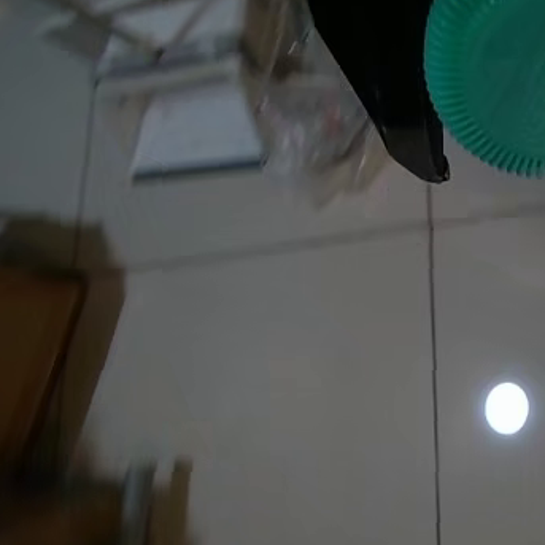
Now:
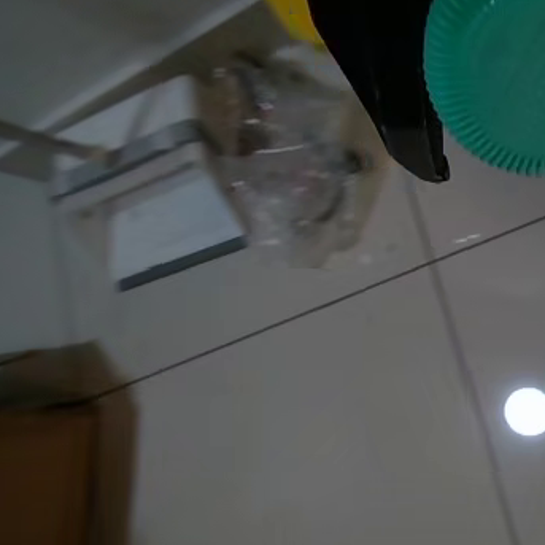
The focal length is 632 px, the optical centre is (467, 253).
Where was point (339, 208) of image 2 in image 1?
[356, 151]
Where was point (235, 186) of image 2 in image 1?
[263, 108]
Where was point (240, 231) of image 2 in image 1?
[260, 152]
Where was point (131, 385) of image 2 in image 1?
[123, 271]
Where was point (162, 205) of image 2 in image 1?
[193, 111]
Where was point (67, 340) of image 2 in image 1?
[76, 216]
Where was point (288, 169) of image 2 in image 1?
[316, 103]
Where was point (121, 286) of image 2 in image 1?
[137, 178]
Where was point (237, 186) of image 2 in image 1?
[264, 108]
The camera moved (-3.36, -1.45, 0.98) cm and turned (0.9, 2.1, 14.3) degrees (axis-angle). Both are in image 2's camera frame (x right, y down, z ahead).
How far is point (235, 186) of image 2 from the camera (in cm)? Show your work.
Match in image 1: (263, 108)
Lens distortion: small
Without the rotation = (263, 108) rotated by (-0.9, -2.1, -14.3) degrees = (209, 175)
Disparity in x = 209 − 235 = -26 px
Pixels from centre = 209 − 467 = -258 px
Depth = (focal length × move right − pixels from centre × move ahead) / disparity = (632 × (-3.36) − (-258) × 0.98) / (-26) = (-2123.52 − (-252.84)) / (-26) = -1870.68 / (-26) = 71.9 cm
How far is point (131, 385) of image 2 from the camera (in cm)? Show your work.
Match in image 1: (123, 271)
Lens distortion: small
Without the rotation = (123, 271) rotated by (-0.9, -2.1, -14.3) degrees = (109, 371)
Disparity in x = 109 − 131 = -22 px
Pixels from centre = 109 − 467 = -358 px
Depth = (focal length × move right − pixels from centre × move ahead) / disparity = (632 × (-3.36) − (-358) × 0.98) / (-22) = (-2123.52 − (-350.84)) / (-22) = -1772.68 / (-22) = 80.6 cm
